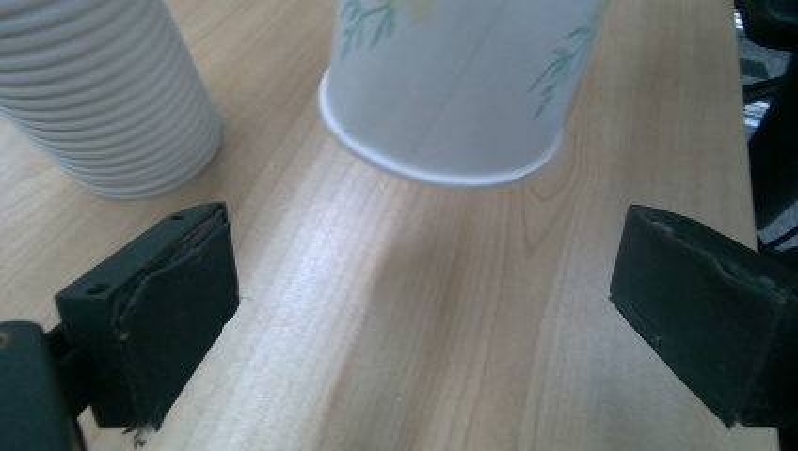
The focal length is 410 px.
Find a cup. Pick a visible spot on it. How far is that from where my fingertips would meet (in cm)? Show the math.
Where the fingertips would meet: at (433, 252), depth ~ 11.4 cm
Cup: at (456, 79), depth ~ 8.7 cm
Forward = object depth - fingertip depth = 8.7 - 11.4 = -2.7 cm
Right of the fingertips ~ 0.3 cm
Down from the fingertips ~ -3.9 cm
Total distance = sqrt(forward**2 + right**2 + down**2) = sqrt((-2.7)**2 + 0.3**2 + (-3.9)**2) = 4.8 cm
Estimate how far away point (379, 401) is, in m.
0.150
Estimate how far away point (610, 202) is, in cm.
19.8
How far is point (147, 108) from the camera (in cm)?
15.7
